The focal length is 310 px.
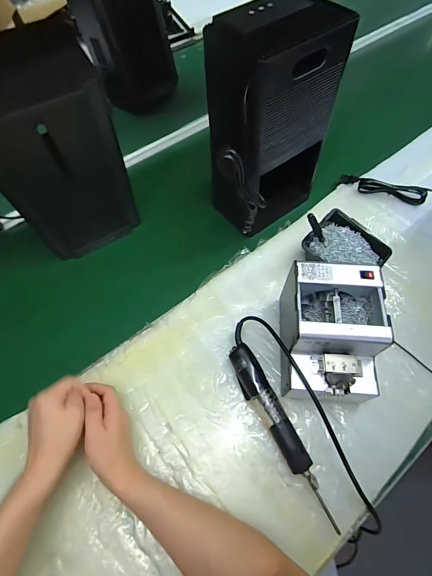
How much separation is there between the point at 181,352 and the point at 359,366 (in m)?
0.28

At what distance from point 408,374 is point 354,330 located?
19.7 centimetres

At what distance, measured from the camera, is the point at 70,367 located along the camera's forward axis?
0.77 meters

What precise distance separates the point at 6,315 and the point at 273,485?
0.66 m

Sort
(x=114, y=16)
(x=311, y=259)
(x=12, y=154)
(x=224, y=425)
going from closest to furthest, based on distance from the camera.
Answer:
(x=12, y=154)
(x=224, y=425)
(x=311, y=259)
(x=114, y=16)

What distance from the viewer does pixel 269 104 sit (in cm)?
46.0

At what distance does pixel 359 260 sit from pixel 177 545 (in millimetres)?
520

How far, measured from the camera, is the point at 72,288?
0.77 meters

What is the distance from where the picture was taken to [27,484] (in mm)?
368

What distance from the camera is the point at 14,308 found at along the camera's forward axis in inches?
28.64

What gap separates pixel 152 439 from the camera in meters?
0.49

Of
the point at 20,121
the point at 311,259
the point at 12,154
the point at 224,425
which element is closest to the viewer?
the point at 20,121

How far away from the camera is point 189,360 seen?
0.54 metres

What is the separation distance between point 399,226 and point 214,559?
68.2 centimetres

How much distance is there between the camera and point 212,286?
609mm

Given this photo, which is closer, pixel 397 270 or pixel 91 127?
pixel 91 127

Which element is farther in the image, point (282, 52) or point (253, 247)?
point (253, 247)

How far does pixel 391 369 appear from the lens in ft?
1.73

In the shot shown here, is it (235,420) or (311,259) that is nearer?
(235,420)

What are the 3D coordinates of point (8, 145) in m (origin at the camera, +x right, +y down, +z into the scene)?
(-0.267, -0.183, 0.403)

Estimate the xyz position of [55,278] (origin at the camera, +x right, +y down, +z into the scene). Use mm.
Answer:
(-385, -23, 753)

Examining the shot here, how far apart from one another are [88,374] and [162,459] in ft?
0.61

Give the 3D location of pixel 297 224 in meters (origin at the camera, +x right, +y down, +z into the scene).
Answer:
(0.181, -0.141, 0.697)
